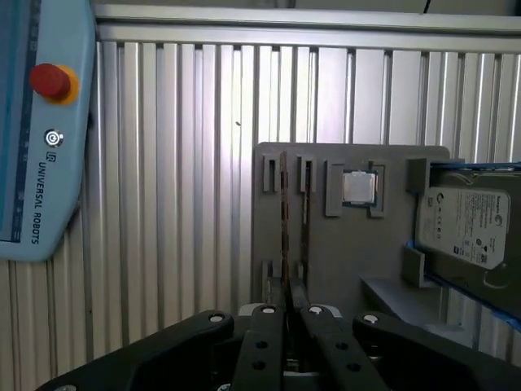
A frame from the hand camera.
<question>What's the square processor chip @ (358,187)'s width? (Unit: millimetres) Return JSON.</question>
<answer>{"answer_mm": 32}</answer>
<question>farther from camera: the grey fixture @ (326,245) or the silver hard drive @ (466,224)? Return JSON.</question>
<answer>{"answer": "grey fixture"}</answer>
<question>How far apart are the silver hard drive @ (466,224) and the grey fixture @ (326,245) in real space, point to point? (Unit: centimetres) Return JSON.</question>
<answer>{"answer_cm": 13.1}</answer>
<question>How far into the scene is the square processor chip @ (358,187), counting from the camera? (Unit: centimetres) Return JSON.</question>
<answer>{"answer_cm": 33.0}</answer>
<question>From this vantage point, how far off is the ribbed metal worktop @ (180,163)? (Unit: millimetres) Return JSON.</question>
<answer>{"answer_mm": 338}</answer>
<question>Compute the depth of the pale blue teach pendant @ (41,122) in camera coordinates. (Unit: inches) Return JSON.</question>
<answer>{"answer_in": 11.7}</answer>
